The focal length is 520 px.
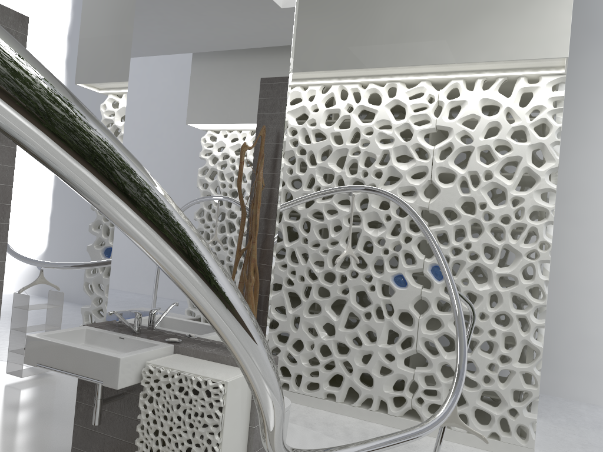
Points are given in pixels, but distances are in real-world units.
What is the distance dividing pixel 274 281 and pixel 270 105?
2.79m

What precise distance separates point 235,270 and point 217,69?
1120 mm

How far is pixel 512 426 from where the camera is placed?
4.23m

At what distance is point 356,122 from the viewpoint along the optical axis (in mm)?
4929

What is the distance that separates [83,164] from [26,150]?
0.14 feet

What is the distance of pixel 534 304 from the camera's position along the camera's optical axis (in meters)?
4.21

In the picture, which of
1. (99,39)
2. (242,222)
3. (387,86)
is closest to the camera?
(242,222)

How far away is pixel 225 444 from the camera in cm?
238

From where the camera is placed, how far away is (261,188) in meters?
2.75

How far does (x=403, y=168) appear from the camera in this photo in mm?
4726

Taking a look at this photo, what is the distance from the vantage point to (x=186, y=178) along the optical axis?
296cm

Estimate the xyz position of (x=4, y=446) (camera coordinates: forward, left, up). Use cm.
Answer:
(327, 186, -139)

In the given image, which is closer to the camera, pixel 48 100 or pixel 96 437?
pixel 48 100

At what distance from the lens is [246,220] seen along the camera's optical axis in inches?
109

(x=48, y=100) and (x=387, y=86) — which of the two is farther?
(x=387, y=86)

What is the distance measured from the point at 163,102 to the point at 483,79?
2.81 meters

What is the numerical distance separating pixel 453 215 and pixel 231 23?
3.55 meters

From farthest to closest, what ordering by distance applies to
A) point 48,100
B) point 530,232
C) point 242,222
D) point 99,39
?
point 99,39 → point 530,232 → point 242,222 → point 48,100

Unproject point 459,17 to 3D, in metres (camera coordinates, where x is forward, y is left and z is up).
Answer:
(4.18, -1.26, 1.67)

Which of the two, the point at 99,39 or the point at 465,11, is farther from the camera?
the point at 99,39

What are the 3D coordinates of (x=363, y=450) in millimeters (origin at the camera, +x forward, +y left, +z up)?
(2117, -249, -911)

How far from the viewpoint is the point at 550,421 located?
5.22m

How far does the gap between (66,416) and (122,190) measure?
398 cm
